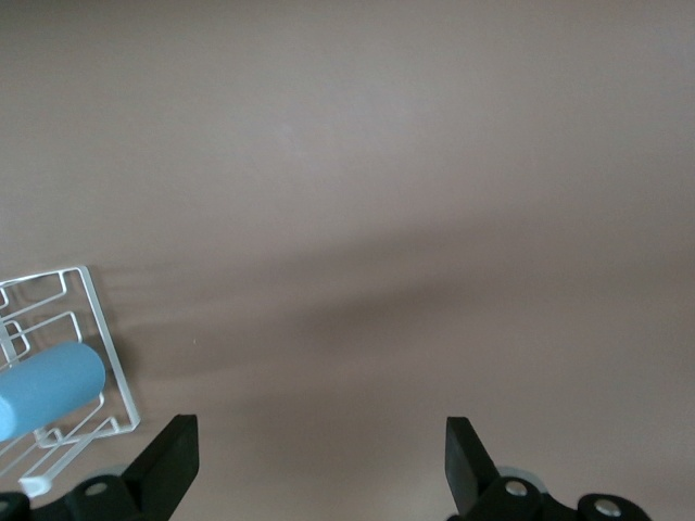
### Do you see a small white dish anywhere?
no

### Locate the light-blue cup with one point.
column 49, row 390

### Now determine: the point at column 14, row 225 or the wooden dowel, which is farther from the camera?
not in frame

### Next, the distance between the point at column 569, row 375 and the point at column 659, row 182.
260 mm

